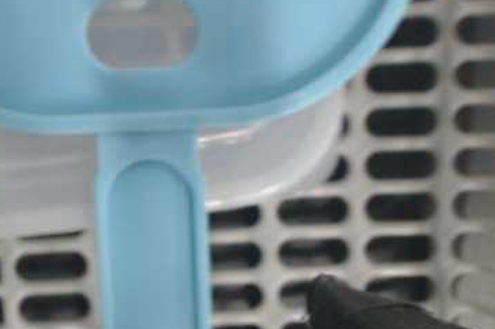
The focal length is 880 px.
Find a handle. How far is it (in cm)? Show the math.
Pixel: (156, 325)
Edge pixels: (100, 309), (209, 303)
Span in pixels = sqrt((209 - 100)^2 + (309 - 303)^2) = 109 px
True span: about 2.5 cm
Depth = focal length * true span / span in pixels = 880 * 2.5 / 109 = 20.2 cm
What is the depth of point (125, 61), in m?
0.193
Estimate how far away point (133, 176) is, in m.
0.198
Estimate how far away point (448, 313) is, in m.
0.295
